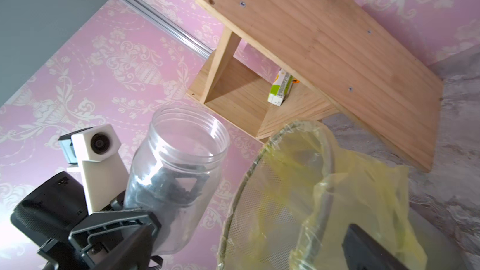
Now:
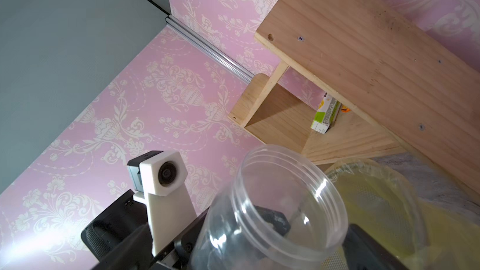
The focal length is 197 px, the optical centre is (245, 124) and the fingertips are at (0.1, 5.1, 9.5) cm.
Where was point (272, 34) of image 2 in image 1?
out of view
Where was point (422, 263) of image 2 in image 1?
[326, 186]
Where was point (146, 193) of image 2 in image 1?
[80, 161]
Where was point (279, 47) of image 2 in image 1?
[220, 11]
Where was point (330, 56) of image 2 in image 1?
[271, 23]
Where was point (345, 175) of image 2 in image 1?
[288, 135]
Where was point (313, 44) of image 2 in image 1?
[255, 10]
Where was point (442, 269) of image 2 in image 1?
[340, 189]
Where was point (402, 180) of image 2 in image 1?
[324, 129]
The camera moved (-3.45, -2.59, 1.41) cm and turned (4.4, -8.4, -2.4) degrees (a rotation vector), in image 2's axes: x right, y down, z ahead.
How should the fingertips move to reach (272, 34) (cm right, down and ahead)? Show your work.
Same point in image 1: out of view, so can't triangulate
Estimated depth ~ 27.8 cm
Right of the camera ~ 3.9 cm
Down from the camera ~ -11.9 cm
Offset = (right, down, depth) - fingertips = (3.9, -11.9, 27.8) - (0.1, 5.1, 9.5) = (3.8, -17.0, 18.3) cm
Is that point where the fingertips would close? no
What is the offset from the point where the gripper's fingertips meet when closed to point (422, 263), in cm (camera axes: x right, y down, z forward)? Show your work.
Same point in image 1: (326, 186)
Lens distortion: small
Without the rotation = (326, 186) rotated by (-4.4, 8.4, 2.4) degrees = (362, 213)
Disparity in x = 362 - 422 = -60 px
Pixels from centre = 362 - 245 = 117 px
Depth = (focal length * move right - pixels from centre * move ahead) / disparity = (197 * (-3.45) - 117 * 1.41) / (-60) = (-679.65 - 164.97) / (-60) = -844.62 / (-60) = 14.1 cm
Right of the camera ~ 12.7 cm
Down from the camera ~ 9.3 cm
Offset = (right, down, depth) - fingertips = (12.7, 9.3, 14.1) - (0.1, 5.1, 9.5) = (12.6, 4.2, 4.6) cm
Is that point where the fingertips would close? no
